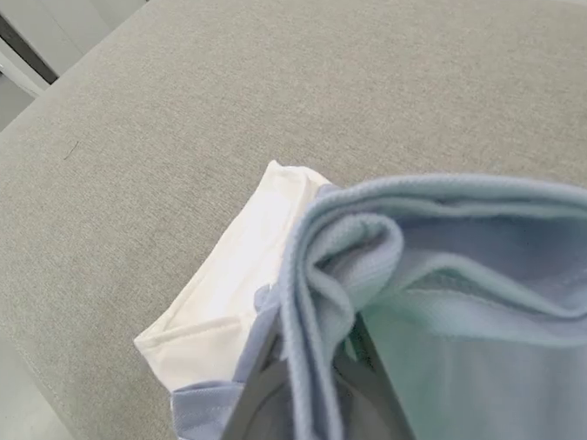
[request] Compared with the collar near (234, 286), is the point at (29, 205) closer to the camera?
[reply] no
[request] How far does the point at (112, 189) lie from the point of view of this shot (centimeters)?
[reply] 36.5 centimeters
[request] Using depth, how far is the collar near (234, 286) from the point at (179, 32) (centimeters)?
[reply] 34.1 centimeters
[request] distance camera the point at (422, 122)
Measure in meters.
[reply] 0.298 meters
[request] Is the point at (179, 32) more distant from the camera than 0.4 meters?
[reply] yes
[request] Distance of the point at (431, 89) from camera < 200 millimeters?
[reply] no
